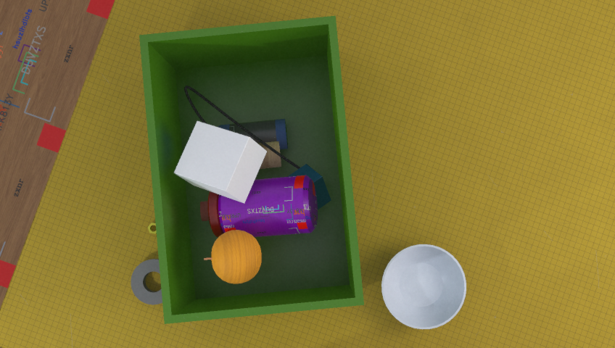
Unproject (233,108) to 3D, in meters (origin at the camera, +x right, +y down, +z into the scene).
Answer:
(-0.115, -0.103, 1.352)

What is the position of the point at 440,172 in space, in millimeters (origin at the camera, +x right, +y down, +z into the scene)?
(207, -2, 1345)

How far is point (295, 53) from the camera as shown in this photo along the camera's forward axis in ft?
4.310

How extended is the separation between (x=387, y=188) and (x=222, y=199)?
29.9 cm

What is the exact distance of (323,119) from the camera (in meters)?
1.349

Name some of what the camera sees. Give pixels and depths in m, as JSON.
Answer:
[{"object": "box", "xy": [220, 161], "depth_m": 1.122}, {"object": "jar", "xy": [267, 208], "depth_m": 1.152}]

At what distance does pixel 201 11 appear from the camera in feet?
4.474

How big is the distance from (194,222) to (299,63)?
11.70 inches

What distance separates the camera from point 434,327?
50.89 inches

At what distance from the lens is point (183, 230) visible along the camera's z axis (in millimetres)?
1281

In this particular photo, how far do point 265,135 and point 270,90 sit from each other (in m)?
0.089

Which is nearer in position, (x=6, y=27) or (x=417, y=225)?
(x=417, y=225)

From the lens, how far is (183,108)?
4.440ft

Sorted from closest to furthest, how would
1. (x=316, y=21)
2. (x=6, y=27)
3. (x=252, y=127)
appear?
(x=316, y=21), (x=252, y=127), (x=6, y=27)

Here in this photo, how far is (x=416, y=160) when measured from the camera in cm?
134.7

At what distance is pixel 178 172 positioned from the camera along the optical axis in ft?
3.745

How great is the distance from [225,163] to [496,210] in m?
0.463
